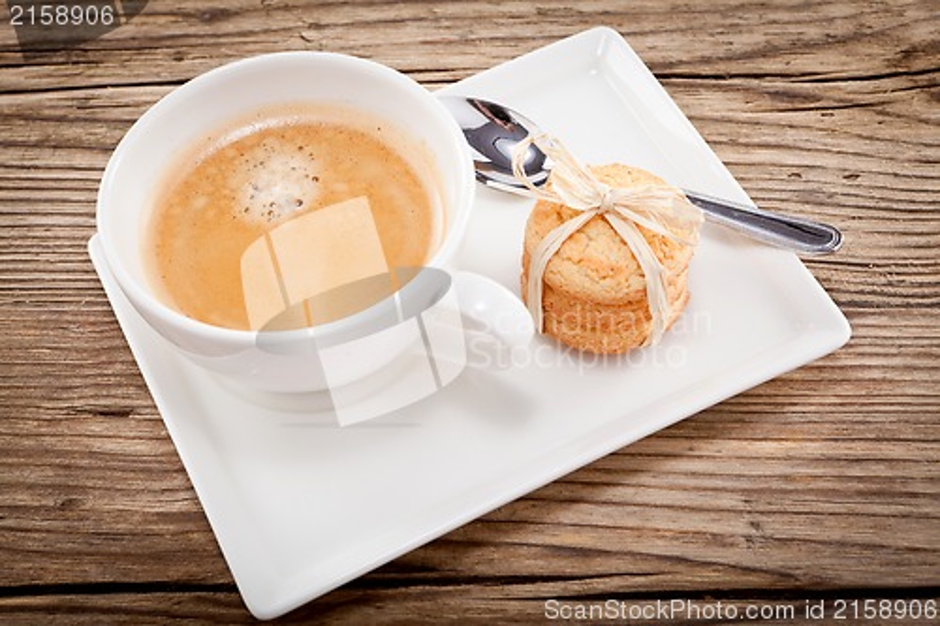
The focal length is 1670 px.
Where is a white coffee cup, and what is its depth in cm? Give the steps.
Location: (237, 102)
Edges: (102, 181), (519, 301)
Span in the image = √((519 - 102)² + (301 - 181)²) = 434 px
Physical span ≈ 11.6 cm
Depth = focal length × physical span / span in the image = 1670 × 11.6 / 434 = 44.6 cm
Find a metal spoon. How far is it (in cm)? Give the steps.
Location: (512, 126)
Edges: (440, 100), (835, 247)
Span in the image = √((835 - 440)² + (247 - 100)²) = 421 px
Physical span ≈ 12.2 cm
Depth = focal length × physical span / span in the image = 1670 × 12.2 / 421 = 48.4 cm
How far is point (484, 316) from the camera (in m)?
0.415
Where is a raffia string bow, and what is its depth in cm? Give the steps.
Location: (615, 213)
Edges: (514, 166), (666, 277)
Span in the image = √((666 - 514)² + (277 - 166)²) = 188 px
Physical span ≈ 4.9 cm
Depth = focal length × physical span / span in the image = 1670 × 4.9 / 188 = 43.5 cm
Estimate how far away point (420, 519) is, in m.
0.415
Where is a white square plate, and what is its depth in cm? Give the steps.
Location: (491, 418)
Edges: (220, 536), (745, 198)
Span in the image = √((745 - 220)² + (536 - 198)²) = 624 px
Physical span ≈ 16.4 cm
Depth = focal length × physical span / span in the image = 1670 × 16.4 / 624 = 43.9 cm
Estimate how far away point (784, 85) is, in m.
0.538
